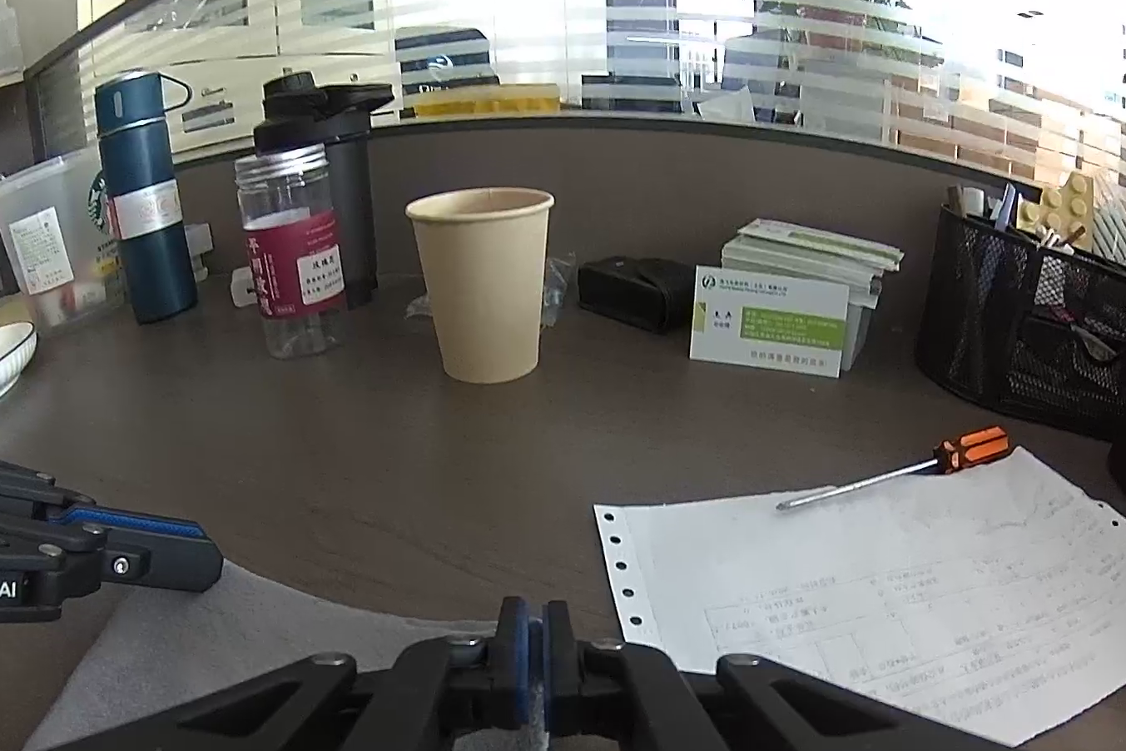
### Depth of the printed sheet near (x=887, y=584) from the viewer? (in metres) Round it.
0.19 m

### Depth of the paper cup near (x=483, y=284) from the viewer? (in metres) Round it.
0.30 m

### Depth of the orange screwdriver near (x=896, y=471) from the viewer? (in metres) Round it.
0.24 m

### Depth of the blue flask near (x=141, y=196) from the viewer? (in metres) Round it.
0.42 m

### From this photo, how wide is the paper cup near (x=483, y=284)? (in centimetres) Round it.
6 cm

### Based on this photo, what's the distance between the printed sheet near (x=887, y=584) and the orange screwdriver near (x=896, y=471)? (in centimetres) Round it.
7 cm

